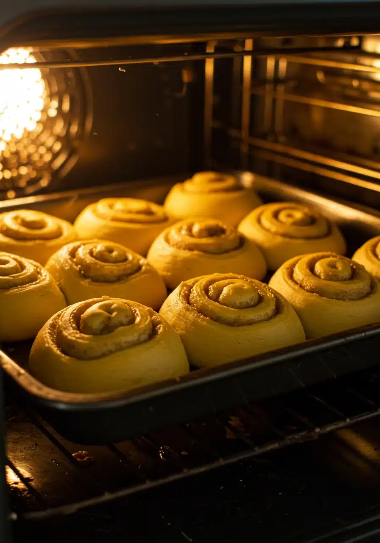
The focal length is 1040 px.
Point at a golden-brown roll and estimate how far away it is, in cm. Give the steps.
Pixel: (106, 347)
Edges: (31, 351), (182, 345)
Apparent size = √((182 − 31)² + (351 − 345)²) = 151 px
Actual size ≈ 9.2 cm
Depth = focal length × actual size ÷ apparent size = 1040 × 9.2 ÷ 151 = 63.4 cm
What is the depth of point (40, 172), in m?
0.87
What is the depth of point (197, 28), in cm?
57.2
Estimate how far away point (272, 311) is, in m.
0.69
